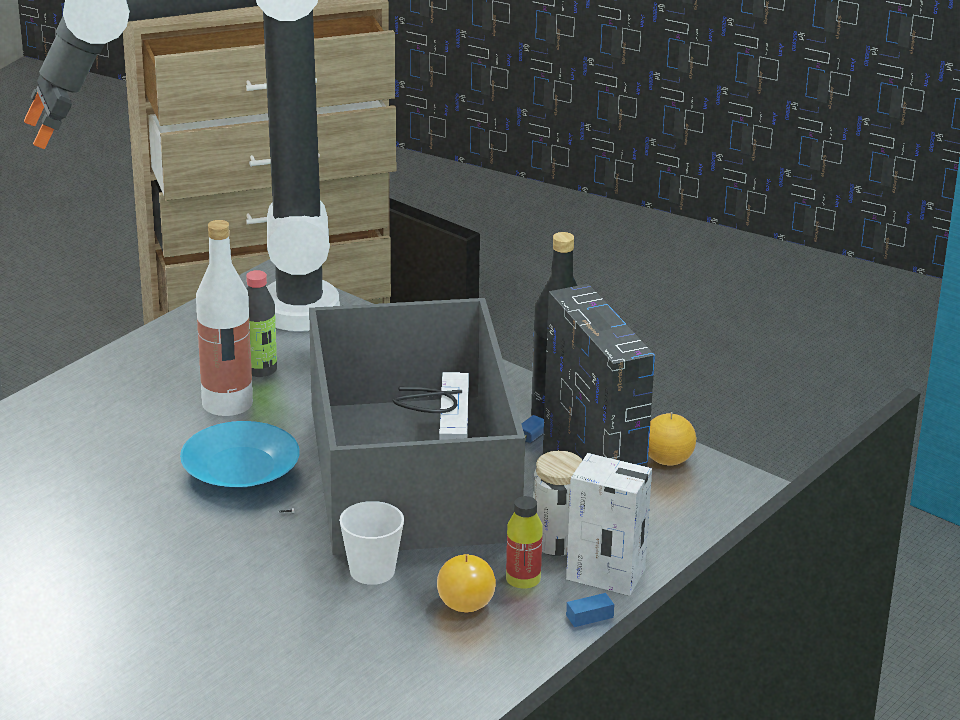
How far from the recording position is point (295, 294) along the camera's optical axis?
348.6 centimetres

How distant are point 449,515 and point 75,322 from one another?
2.448 metres

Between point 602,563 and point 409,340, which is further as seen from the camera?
point 409,340

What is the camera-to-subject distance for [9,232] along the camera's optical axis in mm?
5612

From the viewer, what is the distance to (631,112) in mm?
5678

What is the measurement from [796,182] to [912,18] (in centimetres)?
54.7

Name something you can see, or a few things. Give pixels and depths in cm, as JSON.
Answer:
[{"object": "cup", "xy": [372, 540], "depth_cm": 288.1}, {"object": "box", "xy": [608, 523], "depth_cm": 287.6}]

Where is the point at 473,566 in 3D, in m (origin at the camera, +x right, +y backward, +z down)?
(-0.008, -2.856, 0.268)

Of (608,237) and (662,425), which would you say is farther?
(608,237)

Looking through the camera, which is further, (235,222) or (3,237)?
(3,237)

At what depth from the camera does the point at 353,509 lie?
2.942 m

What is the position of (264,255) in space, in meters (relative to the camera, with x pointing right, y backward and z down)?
(-0.472, -4.832, -0.229)

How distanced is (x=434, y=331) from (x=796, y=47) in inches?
93.91

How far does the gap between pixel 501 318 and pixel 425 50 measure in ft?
3.172

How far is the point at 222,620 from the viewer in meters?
2.862

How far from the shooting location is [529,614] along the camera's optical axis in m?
2.884

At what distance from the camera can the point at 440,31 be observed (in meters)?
5.836

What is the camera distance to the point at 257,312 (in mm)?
3319
